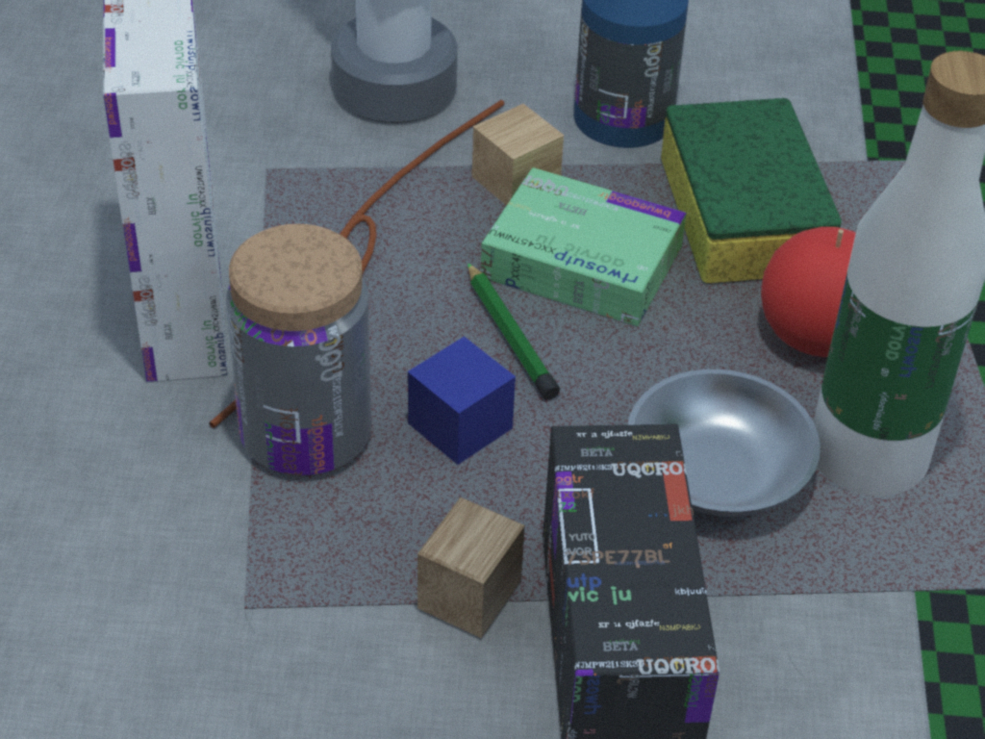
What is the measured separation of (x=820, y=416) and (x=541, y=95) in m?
0.323

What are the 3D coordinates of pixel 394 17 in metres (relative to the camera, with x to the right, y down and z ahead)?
(-0.056, -0.203, 1.053)

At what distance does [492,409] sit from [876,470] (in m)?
0.188

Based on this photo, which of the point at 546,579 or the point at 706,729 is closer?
the point at 706,729

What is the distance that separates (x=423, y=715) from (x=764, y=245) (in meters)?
0.336

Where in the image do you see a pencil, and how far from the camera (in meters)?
[514,335], 0.951 meters

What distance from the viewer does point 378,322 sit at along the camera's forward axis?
96.9 centimetres

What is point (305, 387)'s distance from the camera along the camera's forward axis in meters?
0.841

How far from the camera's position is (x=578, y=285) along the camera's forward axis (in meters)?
0.969

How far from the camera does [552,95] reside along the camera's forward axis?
111.5 centimetres

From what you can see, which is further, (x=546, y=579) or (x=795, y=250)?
(x=795, y=250)

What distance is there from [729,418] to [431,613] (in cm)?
19.1

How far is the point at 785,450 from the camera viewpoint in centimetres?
90.0

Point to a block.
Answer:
[461, 399]

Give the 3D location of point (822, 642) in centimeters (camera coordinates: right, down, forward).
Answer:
(15.0, 12.4, 83.1)

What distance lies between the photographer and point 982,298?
2.302m

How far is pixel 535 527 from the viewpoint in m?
0.872

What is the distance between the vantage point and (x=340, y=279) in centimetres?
82.4

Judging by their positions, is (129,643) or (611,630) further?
(129,643)
